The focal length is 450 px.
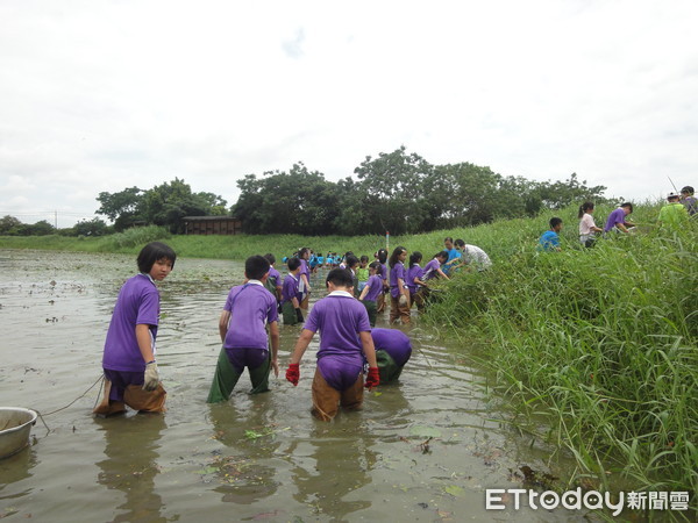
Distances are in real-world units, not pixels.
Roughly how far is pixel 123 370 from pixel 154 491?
1328 mm

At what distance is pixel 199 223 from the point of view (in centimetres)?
5562

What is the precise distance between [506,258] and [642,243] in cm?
335

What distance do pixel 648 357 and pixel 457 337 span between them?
14.5 feet

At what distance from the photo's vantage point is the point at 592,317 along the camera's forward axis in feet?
19.0

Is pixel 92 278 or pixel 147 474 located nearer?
pixel 147 474

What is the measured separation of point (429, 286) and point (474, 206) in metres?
31.2

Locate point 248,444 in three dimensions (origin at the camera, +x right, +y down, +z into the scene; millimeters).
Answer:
(-880, 1602, 3920)

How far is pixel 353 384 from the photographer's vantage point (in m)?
4.58

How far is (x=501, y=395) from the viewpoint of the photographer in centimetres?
519

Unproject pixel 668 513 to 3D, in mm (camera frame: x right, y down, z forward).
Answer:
(2005, 1581, 2814)

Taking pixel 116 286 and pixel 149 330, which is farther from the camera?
pixel 116 286

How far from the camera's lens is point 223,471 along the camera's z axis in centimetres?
342

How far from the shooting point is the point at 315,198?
152 ft

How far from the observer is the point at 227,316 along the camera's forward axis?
5.11 m

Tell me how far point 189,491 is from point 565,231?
12.3 m

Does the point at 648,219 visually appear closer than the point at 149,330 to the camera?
No

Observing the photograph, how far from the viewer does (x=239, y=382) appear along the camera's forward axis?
5.88 metres

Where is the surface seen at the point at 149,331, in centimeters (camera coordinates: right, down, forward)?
(-179, 63, 403)

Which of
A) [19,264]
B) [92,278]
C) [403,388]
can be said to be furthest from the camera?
[19,264]

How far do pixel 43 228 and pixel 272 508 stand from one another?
266 ft

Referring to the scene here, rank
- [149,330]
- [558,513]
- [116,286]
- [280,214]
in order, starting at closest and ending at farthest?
[558,513], [149,330], [116,286], [280,214]

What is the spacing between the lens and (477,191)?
37.8 metres
